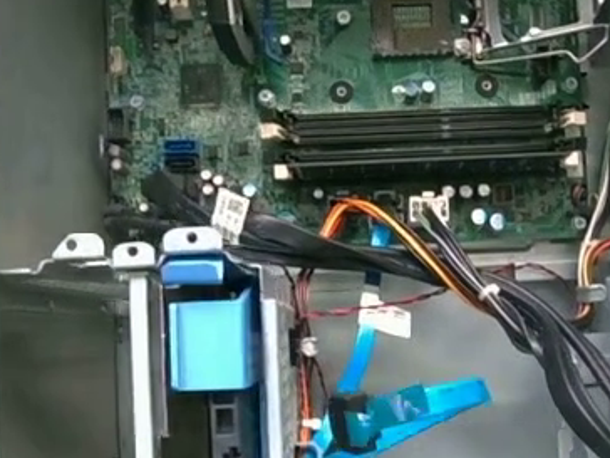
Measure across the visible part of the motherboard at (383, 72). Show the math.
True size ≈ 24.2 cm
Edges: (109, 72), (582, 72)
Apparent size = 582 - 109 = 473 px
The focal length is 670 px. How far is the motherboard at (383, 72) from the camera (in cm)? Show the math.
Depth = focal length * true size / apparent size = 670 * 24.2 / 473 = 34.3 cm
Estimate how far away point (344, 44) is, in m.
0.343
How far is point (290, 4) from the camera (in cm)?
34.3
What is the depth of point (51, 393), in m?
0.271
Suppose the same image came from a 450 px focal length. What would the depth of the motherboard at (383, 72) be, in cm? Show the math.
Depth = focal length * true size / apparent size = 450 * 24.2 / 473 = 23.0 cm
